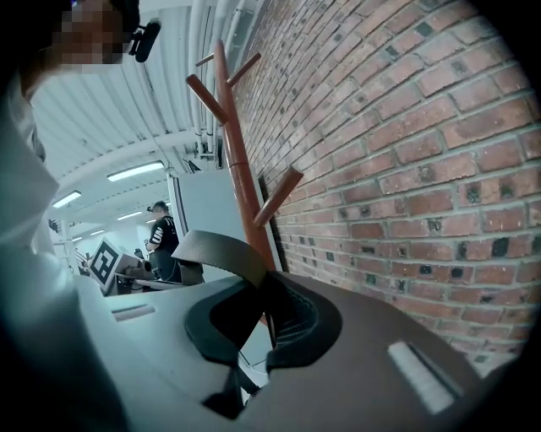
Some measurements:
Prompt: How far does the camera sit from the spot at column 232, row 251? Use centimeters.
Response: 8.8 centimeters.

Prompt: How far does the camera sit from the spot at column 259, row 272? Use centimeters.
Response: 9.5 centimeters.

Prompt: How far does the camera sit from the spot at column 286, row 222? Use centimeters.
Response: 75.3 centimeters.

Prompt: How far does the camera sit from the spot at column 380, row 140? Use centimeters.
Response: 22.9 centimeters.

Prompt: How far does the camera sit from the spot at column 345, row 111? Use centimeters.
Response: 27.9 centimeters.

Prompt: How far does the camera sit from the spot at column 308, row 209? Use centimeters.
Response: 55.1 centimeters.

